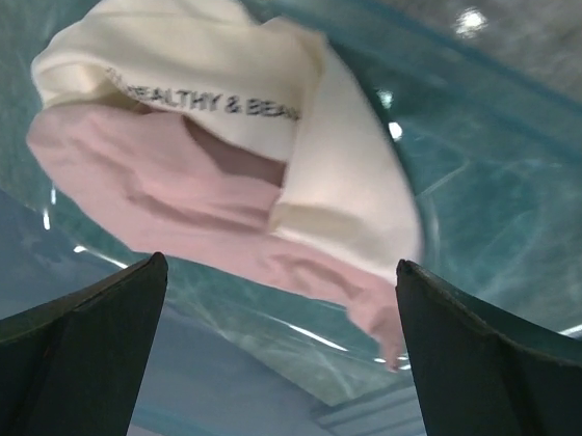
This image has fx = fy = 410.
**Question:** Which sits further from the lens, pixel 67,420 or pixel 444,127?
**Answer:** Pixel 444,127.

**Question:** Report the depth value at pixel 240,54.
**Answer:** About 17.9 centimeters.

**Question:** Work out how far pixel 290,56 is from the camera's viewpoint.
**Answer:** About 17.9 centimeters.

